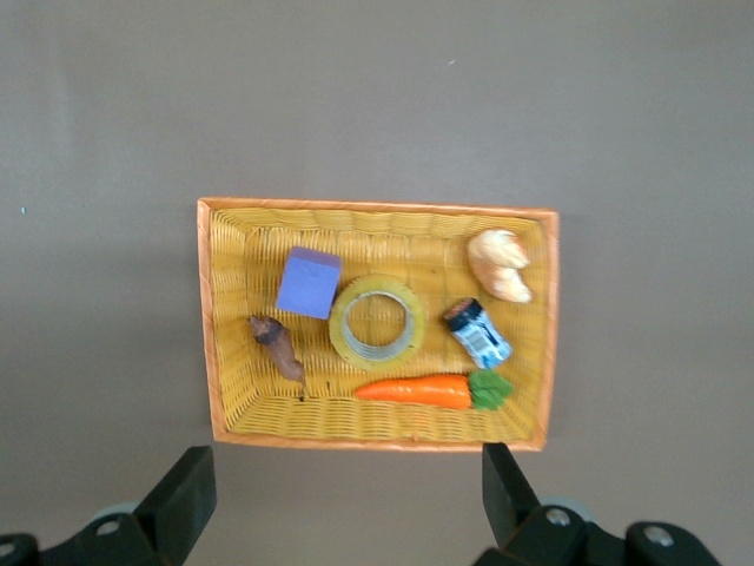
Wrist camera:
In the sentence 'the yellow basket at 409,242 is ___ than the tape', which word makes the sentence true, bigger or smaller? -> bigger
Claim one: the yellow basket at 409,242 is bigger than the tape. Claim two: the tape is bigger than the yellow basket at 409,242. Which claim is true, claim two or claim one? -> claim one
